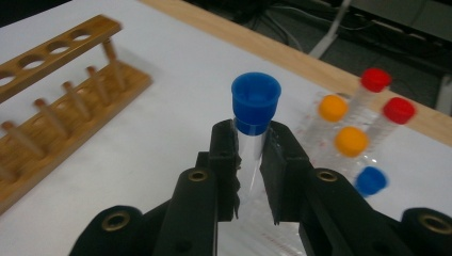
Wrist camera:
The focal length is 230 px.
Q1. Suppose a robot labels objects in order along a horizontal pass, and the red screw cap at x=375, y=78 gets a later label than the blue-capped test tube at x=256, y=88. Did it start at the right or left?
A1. left

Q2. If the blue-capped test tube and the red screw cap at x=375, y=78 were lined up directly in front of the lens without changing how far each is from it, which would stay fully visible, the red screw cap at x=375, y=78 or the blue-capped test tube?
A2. the blue-capped test tube

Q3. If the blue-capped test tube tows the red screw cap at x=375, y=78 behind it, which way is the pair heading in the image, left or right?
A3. left

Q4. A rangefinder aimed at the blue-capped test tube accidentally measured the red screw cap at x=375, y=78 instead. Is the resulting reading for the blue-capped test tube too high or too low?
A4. too high

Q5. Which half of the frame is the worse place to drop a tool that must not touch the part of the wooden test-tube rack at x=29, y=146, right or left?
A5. left

